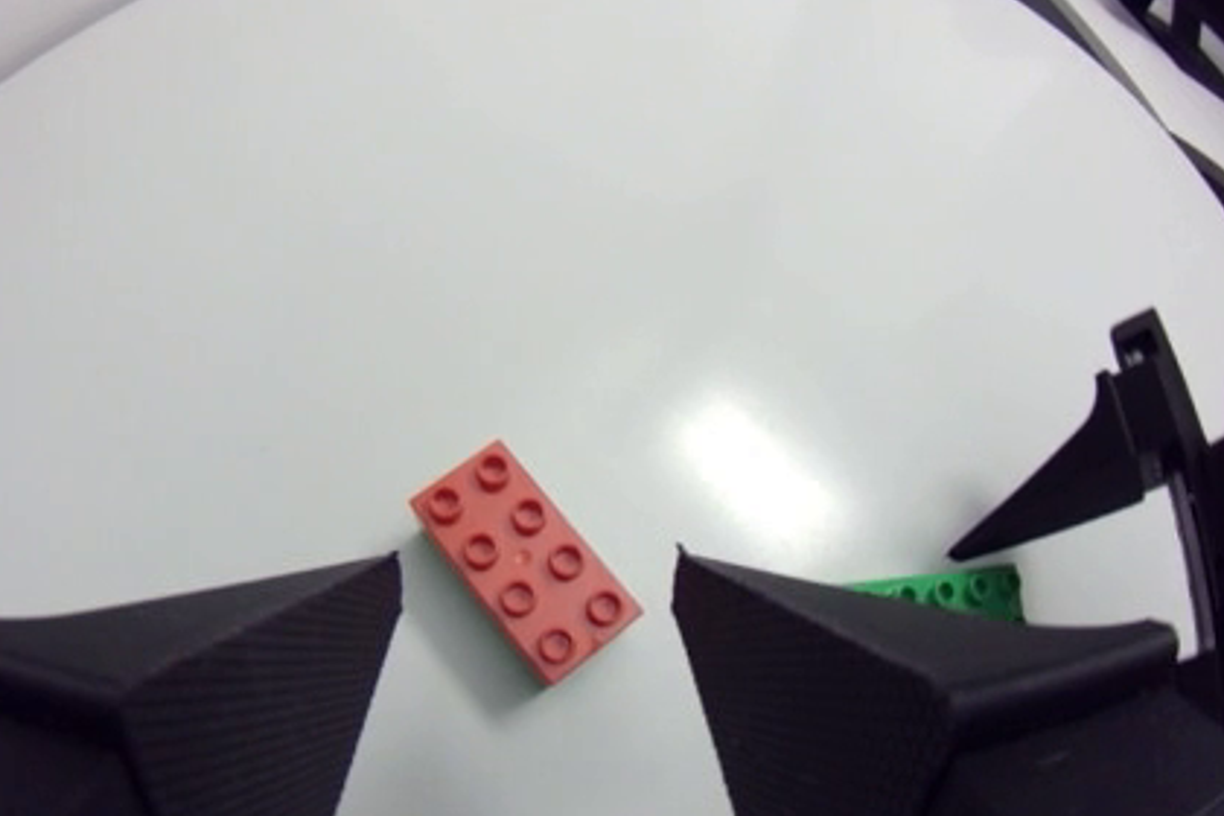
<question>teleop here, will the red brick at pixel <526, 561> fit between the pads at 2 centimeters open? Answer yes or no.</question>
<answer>no</answer>
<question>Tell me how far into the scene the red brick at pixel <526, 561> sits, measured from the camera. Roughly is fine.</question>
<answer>roughly 17 centimeters</answer>
